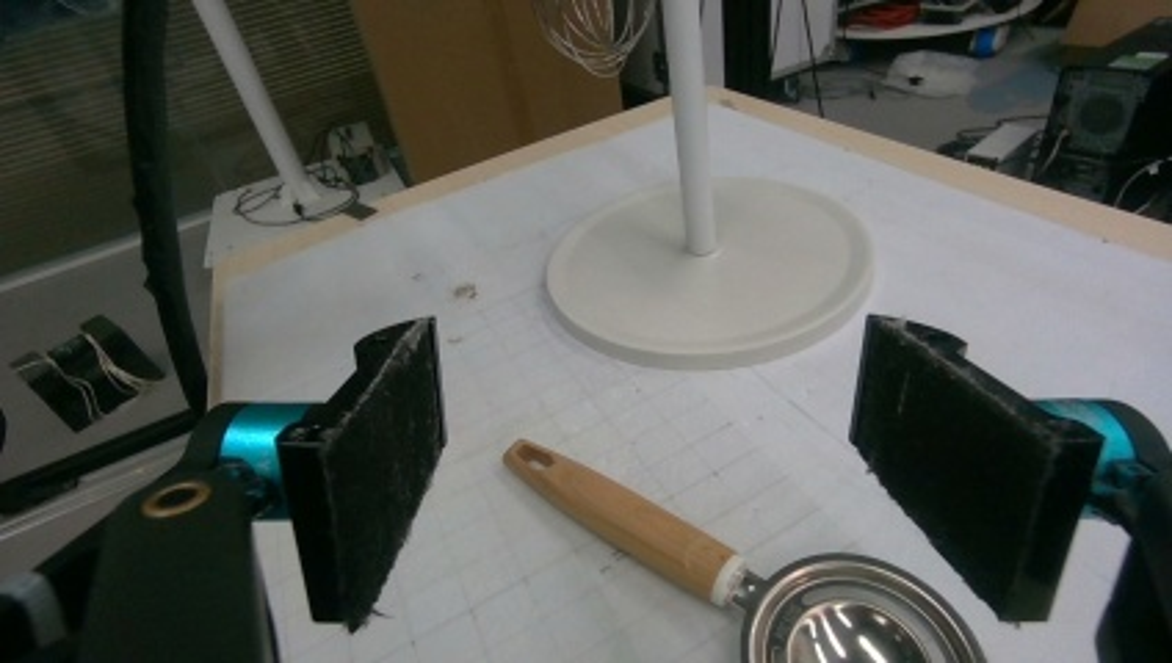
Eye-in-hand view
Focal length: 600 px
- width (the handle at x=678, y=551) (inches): 0.9
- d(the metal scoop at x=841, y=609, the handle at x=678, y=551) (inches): 2.3
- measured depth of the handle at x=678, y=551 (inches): 8.7
